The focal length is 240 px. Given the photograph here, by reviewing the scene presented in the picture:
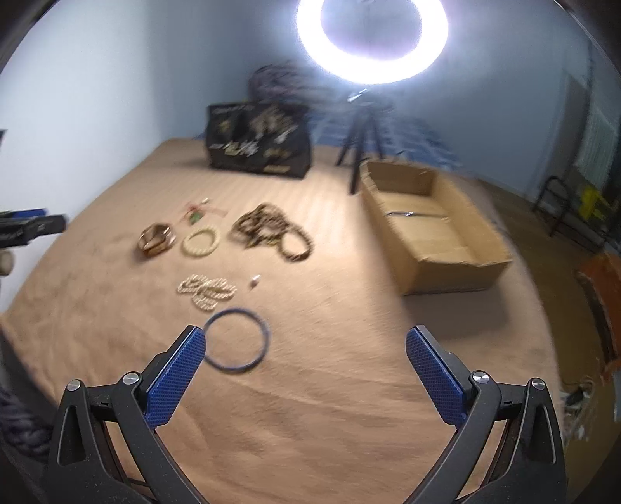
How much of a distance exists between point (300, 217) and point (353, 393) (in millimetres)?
264

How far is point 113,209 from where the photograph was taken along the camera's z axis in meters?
0.379

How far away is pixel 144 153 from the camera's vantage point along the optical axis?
1.807ft

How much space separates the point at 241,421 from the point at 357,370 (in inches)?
4.60

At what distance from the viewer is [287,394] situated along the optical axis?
18.7 centimetres

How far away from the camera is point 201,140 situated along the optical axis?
625mm

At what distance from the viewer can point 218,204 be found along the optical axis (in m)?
0.388

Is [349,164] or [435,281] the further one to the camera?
[349,164]

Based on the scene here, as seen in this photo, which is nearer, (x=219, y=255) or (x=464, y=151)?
(x=219, y=255)

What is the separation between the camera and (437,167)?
0.611m

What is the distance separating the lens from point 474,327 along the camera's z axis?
0.761 feet

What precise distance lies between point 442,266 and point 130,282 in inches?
15.18

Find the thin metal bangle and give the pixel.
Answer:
[236,340]

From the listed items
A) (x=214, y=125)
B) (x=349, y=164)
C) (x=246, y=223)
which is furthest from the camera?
(x=349, y=164)

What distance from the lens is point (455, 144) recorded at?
1.350 m

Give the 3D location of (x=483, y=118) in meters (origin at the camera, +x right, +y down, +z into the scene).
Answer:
(1.271, -0.993, 1.123)

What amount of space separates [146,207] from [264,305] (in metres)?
0.328

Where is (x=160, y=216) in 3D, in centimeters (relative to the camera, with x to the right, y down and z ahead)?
(-25.6, -7.3, 36.3)
